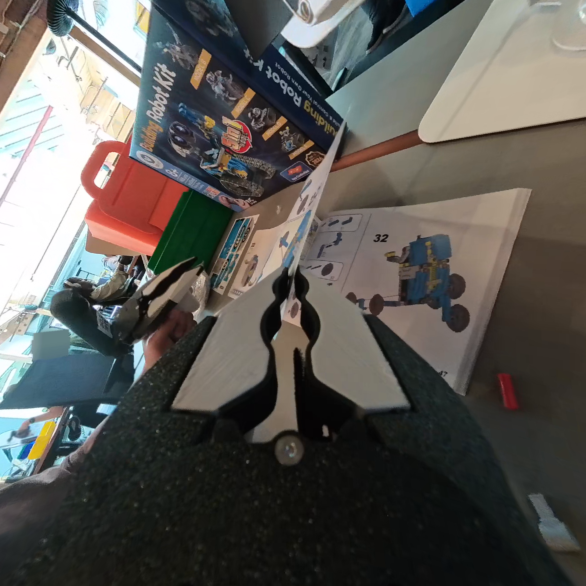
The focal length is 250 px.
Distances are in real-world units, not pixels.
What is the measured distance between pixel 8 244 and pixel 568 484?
667.1cm

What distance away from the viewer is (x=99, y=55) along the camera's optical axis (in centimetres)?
388.3

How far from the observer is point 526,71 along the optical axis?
0.561 feet

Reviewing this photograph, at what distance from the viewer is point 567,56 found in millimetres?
154

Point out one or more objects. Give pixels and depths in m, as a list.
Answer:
- open white instruction booklet (475, 285): 0.145 m
- green tray (193, 234): 0.564 m
- grey table (539, 164): 0.146 m
- orange plastic case (127, 200): 0.655 m

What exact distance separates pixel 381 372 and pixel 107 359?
179.5 centimetres

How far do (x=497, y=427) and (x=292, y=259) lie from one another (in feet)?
0.43

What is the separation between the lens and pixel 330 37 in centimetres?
210.7

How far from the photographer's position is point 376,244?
211 mm

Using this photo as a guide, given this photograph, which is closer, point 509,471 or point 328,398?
point 328,398

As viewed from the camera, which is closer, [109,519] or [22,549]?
[109,519]

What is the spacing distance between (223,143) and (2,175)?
632.6 centimetres

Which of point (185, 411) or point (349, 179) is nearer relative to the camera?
point (185, 411)

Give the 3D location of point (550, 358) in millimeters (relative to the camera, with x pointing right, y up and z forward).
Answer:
(118, -30, 112)

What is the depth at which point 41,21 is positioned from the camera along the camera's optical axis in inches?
132.91

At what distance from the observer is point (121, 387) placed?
1197 mm

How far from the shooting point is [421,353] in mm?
153

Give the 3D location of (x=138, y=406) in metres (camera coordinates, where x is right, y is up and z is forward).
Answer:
(-0.040, -0.029, 0.064)
